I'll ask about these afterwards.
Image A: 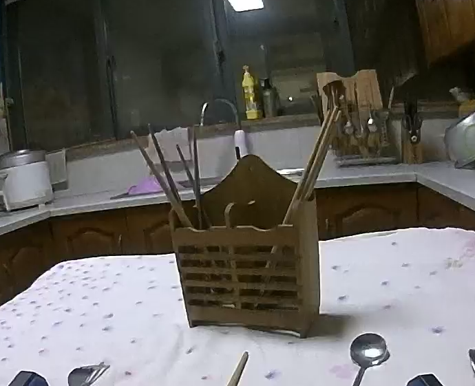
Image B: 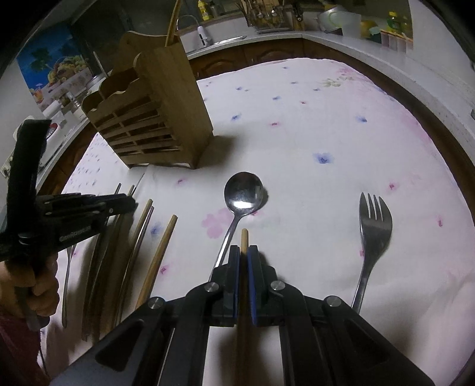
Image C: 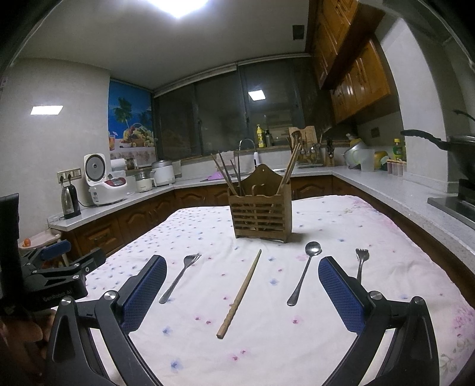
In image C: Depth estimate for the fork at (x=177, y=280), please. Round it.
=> It's about 0.3 m away.
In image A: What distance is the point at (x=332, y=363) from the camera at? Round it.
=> Looks like 0.4 m.
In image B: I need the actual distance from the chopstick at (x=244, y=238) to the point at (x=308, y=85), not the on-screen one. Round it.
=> roughly 0.3 m
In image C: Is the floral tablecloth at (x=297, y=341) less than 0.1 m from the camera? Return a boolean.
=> False
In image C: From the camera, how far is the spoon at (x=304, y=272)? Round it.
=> Roughly 0.3 m.
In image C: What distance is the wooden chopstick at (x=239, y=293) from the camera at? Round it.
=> 0.3 m, roughly.
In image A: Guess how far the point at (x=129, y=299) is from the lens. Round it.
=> 0.6 m from the camera.
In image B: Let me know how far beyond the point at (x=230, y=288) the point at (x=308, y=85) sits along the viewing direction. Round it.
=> 0.2 m more distance.
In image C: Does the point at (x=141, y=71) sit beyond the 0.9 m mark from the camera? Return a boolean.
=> True
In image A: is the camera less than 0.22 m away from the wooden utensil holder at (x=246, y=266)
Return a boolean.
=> False
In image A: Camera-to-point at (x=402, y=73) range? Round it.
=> 2.0 m, roughly.
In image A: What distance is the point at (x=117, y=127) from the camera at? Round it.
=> It's about 2.3 m away.
